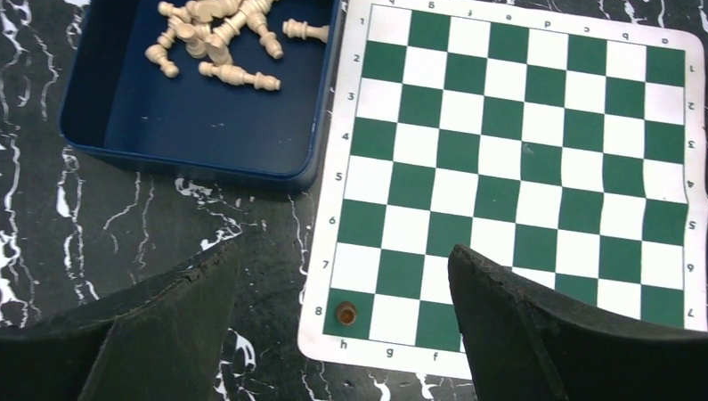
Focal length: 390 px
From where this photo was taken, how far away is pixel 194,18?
32.3 centimetres, roughly.
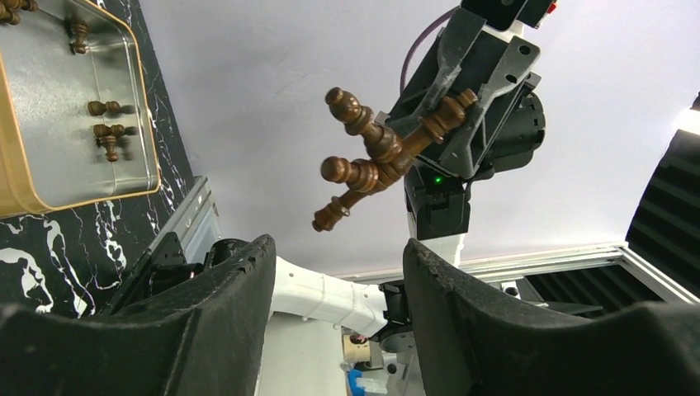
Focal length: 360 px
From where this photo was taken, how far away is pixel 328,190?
73.1 centimetres, roughly.
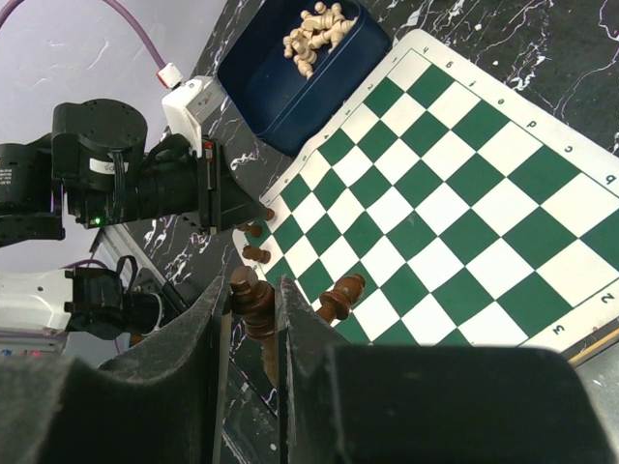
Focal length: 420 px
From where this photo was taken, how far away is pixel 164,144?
40.4 centimetres, roughly.
